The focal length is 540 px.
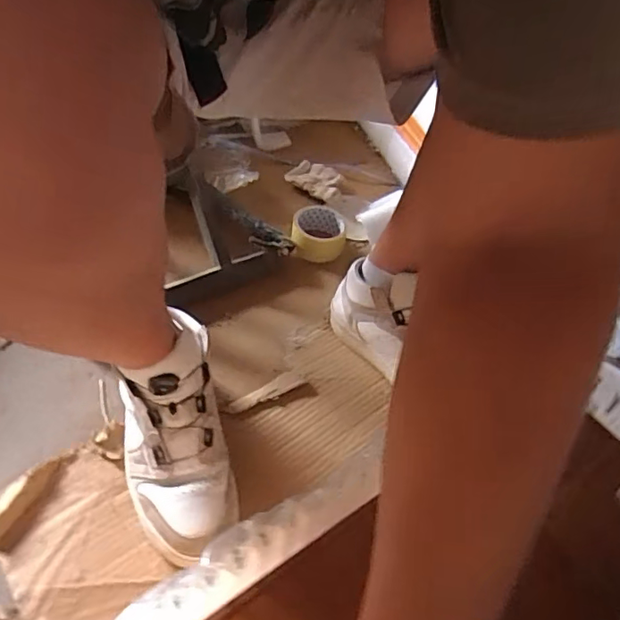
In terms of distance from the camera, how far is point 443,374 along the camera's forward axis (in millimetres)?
272

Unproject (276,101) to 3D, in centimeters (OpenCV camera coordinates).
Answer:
(-3.2, -20.2, 52.0)

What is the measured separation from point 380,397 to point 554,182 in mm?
503

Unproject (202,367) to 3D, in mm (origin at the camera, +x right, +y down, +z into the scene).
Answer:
(-113, 61, 567)

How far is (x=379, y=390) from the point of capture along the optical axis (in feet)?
2.382

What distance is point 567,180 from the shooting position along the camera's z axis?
24.6cm

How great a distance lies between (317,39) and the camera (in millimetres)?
490

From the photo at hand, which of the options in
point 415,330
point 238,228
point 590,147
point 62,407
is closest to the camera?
point 590,147

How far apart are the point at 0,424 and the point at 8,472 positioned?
0.062 m

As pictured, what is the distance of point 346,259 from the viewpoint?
891mm

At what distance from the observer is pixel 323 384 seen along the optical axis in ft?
2.344

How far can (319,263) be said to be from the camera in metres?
0.873

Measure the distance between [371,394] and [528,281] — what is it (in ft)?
1.581

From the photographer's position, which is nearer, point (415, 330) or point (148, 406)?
point (415, 330)

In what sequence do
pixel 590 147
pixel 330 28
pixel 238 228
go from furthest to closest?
pixel 238 228 > pixel 330 28 > pixel 590 147

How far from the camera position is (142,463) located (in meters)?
0.556

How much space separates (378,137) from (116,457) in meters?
0.804

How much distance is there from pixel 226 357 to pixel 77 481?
23.0 centimetres

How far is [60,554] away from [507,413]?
0.475 m

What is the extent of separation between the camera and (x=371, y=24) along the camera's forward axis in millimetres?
476

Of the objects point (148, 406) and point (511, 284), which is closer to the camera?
point (511, 284)

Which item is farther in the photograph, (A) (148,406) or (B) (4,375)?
(B) (4,375)

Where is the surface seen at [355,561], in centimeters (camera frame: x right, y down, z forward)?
(3.2, 17.8, 38.2)
